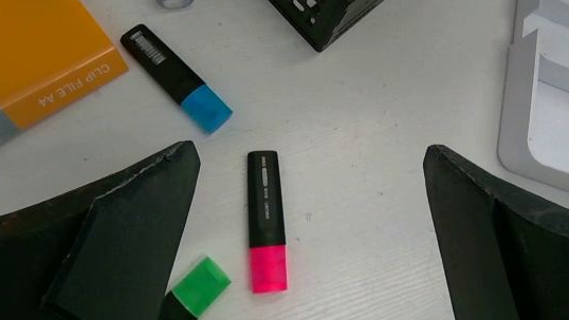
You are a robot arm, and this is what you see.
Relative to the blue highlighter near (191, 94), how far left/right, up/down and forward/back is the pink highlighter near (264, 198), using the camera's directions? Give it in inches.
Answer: right by 2.3, down by 3.1 and back by 0.2
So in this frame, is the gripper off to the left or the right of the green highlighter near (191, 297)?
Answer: right
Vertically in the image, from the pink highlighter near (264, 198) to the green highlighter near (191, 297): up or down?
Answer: down
